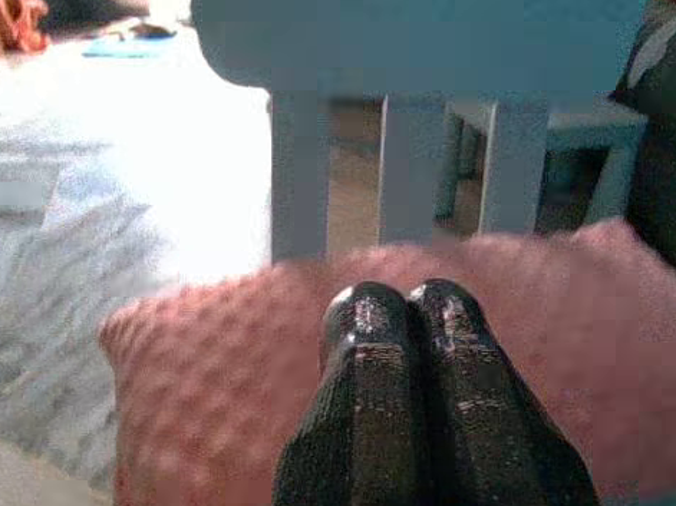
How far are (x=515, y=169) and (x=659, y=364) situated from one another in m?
0.222

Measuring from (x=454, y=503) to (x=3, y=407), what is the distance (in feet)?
3.028

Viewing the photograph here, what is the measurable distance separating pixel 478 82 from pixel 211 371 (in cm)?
31.2

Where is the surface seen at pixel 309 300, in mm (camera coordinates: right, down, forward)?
(-19, 32, 383)

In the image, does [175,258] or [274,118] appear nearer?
[274,118]

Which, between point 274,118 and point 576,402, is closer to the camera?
point 576,402

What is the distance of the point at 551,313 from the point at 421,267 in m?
0.096

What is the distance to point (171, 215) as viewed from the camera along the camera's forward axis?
4.197 ft

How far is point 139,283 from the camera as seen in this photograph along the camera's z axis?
106.7 cm

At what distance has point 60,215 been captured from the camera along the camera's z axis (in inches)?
49.62

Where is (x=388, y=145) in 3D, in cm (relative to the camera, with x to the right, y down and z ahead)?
(4.3, -9.1, 49.8)

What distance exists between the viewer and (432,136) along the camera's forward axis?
49.8cm

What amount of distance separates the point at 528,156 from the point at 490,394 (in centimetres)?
47.3

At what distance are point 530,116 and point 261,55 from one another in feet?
0.752

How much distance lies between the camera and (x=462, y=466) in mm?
59

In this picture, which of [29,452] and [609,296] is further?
[29,452]

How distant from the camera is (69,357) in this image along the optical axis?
35.59 inches

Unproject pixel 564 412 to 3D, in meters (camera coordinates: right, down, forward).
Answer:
(0.126, 0.089, 0.312)

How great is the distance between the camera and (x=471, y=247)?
0.449 m

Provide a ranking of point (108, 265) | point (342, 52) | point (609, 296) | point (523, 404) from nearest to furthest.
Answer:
1. point (523, 404)
2. point (609, 296)
3. point (342, 52)
4. point (108, 265)

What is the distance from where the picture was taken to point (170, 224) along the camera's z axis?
124.4cm

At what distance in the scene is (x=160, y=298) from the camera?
42.2cm

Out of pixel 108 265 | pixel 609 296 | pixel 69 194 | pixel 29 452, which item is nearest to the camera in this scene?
pixel 609 296
